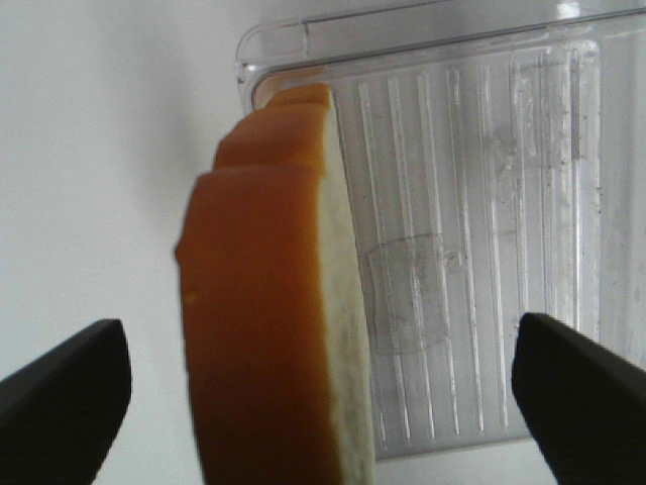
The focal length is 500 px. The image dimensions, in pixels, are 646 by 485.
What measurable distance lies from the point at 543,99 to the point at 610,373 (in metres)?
0.131

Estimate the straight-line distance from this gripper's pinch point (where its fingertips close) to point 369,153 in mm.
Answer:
96

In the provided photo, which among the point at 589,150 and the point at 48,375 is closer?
the point at 48,375

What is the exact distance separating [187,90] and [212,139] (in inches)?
0.79

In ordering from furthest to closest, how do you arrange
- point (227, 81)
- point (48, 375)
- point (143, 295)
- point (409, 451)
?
point (409, 451)
point (143, 295)
point (227, 81)
point (48, 375)

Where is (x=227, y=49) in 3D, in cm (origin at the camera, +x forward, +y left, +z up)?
(18.3, 3.4, 6.2)

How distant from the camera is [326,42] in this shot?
18.4cm

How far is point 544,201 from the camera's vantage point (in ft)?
0.664

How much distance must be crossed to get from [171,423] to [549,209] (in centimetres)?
18.7

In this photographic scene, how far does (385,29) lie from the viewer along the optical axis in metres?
0.183

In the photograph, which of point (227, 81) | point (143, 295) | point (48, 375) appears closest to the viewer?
point (48, 375)

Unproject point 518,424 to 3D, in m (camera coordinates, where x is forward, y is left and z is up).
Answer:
(0.232, -0.091, -0.094)

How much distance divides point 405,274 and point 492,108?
0.074 m

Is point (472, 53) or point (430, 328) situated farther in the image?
point (430, 328)

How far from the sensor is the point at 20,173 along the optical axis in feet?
0.630

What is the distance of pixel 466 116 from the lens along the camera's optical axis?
7.58 inches

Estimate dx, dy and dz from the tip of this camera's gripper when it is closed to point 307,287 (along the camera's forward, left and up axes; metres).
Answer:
(-0.052, 0.002, 0.022)

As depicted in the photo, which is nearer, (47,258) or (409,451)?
(47,258)

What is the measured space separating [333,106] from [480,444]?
6.66 inches

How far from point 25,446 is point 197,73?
0.453ft

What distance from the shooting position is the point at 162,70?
0.184 m

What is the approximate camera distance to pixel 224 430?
69 millimetres

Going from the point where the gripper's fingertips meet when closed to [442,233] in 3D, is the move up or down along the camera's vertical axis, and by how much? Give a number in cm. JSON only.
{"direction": "up", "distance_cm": 2.6}

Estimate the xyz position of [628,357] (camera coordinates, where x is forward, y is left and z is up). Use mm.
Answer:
(225, -137, -61)

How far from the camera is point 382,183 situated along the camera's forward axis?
198 millimetres

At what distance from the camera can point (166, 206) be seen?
19.8cm

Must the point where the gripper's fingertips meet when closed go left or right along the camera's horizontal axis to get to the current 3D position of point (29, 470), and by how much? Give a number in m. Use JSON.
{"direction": "left", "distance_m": 0.047}
